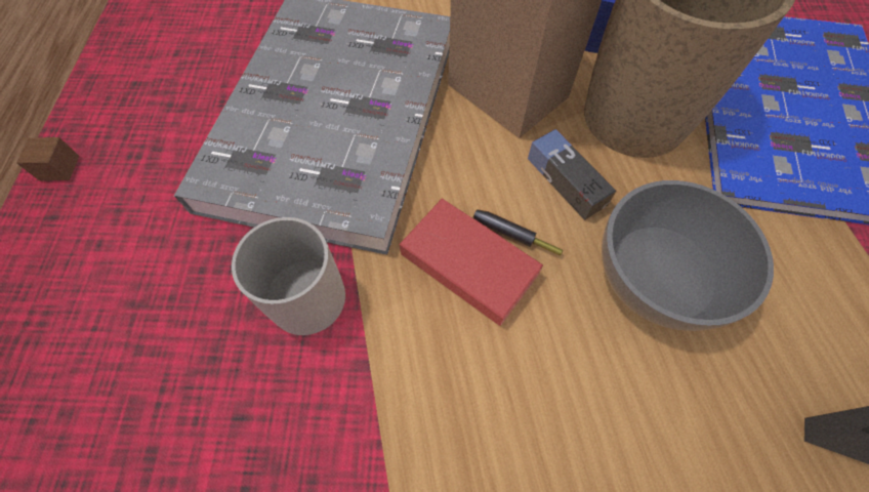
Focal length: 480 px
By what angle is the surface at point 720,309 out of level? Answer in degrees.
63
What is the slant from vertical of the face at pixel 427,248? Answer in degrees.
90
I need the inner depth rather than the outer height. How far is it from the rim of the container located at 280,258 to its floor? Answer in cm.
4.5
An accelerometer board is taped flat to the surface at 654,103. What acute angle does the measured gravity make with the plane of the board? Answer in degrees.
2
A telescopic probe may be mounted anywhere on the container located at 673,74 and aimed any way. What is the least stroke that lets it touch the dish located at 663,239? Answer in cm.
3.8
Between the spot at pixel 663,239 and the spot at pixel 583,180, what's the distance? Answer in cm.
5.9
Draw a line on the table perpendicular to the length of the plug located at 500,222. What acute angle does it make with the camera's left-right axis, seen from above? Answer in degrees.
61
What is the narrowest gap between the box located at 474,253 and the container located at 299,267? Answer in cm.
3.7
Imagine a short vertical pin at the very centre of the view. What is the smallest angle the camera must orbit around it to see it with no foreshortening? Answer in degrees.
63
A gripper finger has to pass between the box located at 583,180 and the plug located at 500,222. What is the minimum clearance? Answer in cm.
2.8
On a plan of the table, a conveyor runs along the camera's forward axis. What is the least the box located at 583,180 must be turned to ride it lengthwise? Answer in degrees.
33
